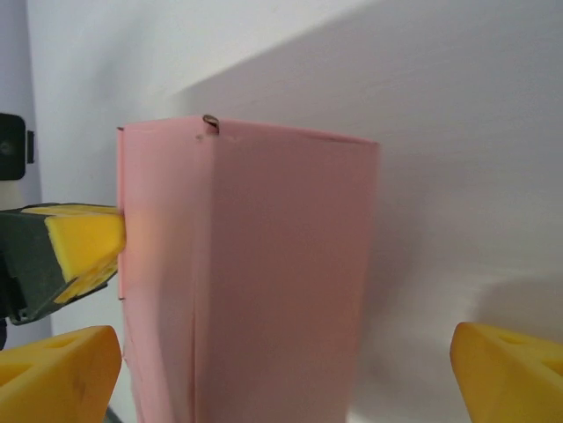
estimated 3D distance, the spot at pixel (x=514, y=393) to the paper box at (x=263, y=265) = 6 cm
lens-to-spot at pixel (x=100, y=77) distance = 32 cm
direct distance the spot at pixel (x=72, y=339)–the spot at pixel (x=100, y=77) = 30 cm
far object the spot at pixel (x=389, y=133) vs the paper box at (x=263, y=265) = the spot at pixel (x=389, y=133)
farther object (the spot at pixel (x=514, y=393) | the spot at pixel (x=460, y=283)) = the spot at pixel (x=460, y=283)
